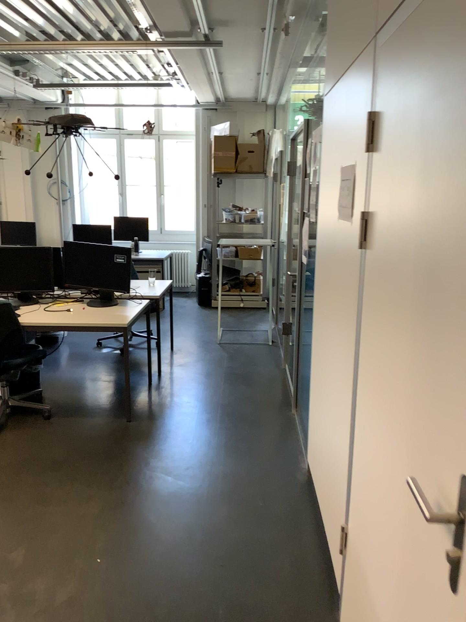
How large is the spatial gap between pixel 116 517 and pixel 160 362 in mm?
2408

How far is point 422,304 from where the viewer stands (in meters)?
1.12

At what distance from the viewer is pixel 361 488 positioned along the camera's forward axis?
1662 millimetres

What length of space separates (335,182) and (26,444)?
2.49 m

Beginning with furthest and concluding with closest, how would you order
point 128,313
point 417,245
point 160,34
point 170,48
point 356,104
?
point 170,48
point 160,34
point 128,313
point 356,104
point 417,245

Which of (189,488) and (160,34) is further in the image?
(160,34)

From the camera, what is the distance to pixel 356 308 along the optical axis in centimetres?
180

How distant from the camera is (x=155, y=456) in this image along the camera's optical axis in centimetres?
319

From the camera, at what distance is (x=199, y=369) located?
4.78 meters

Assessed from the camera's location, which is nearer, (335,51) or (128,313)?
(335,51)

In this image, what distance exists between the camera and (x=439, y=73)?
103cm

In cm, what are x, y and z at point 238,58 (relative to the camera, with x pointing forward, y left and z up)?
(482, -5, 230)

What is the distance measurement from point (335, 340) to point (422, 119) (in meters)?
1.22

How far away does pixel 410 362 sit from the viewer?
1202mm

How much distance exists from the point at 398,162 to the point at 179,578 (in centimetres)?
187

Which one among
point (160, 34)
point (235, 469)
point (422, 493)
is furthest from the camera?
point (160, 34)

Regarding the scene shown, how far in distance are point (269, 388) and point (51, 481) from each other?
1998 mm

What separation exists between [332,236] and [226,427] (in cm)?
181

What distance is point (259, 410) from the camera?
3.90 metres

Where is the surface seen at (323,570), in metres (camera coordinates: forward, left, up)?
(2.25, -0.40, -1.16)

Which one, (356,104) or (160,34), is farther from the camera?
(160,34)

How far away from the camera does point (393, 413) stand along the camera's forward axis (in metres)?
1.33

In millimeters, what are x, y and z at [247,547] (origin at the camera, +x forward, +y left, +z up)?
(2398, -72, -1127)
